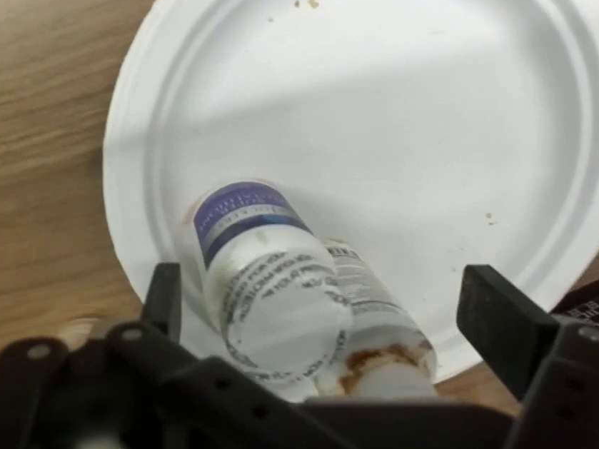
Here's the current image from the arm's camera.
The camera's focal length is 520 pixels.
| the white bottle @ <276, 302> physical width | 40 mm. |
